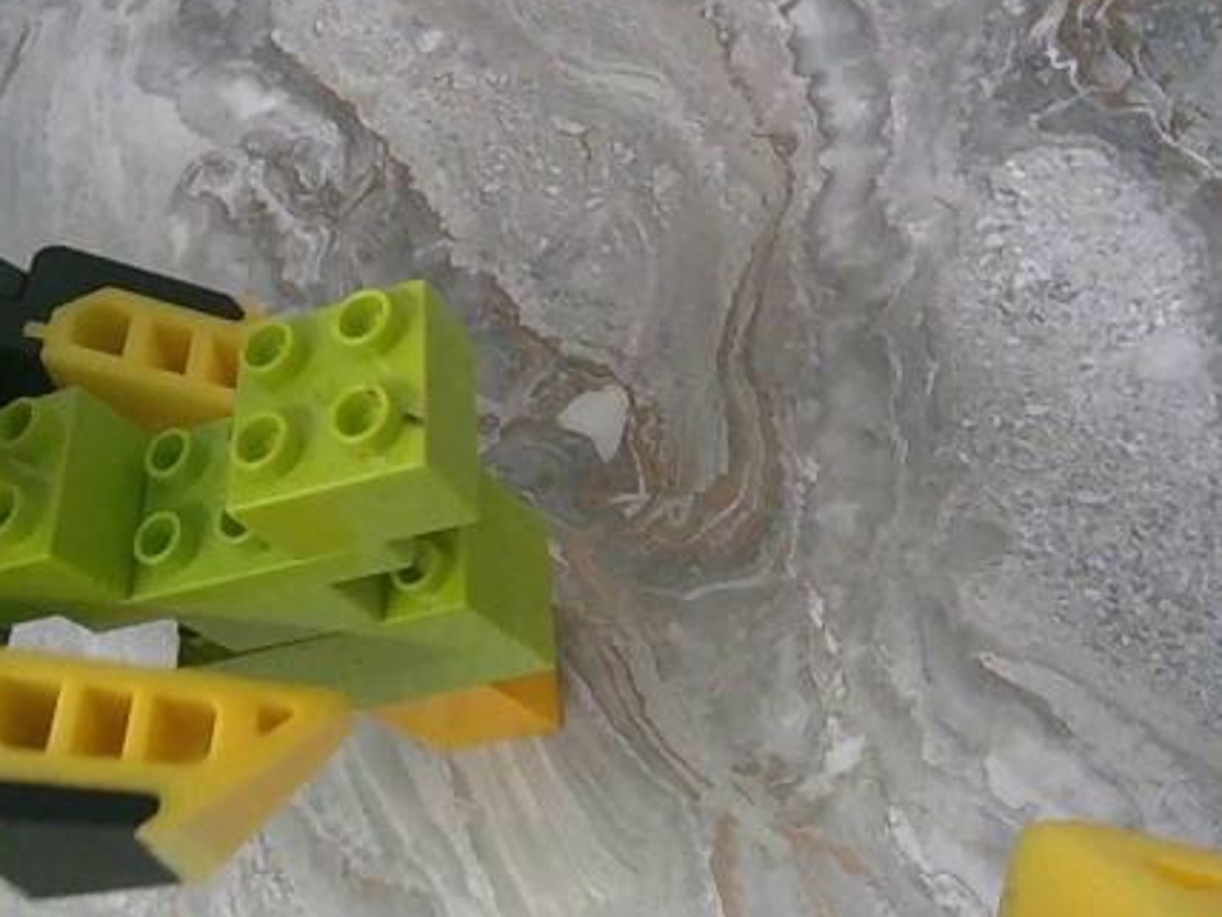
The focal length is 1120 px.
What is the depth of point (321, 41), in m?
0.426
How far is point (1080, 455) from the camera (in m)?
0.228
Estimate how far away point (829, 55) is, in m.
0.306
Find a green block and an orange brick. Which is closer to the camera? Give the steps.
Green block: pixel (312, 495), depth ≈ 15.4 cm
Orange brick: pixel (483, 709), depth ≈ 24.5 cm
Comparison: 15.4 < 24.5
Closer: green block
